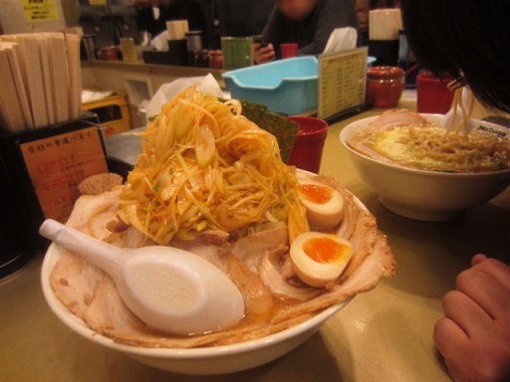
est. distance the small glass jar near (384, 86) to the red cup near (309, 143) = 0.44 m
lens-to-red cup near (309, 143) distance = 0.57 m
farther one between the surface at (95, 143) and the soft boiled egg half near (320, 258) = the surface at (95, 143)
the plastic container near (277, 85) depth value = 0.82 m
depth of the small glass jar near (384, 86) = 0.94 m
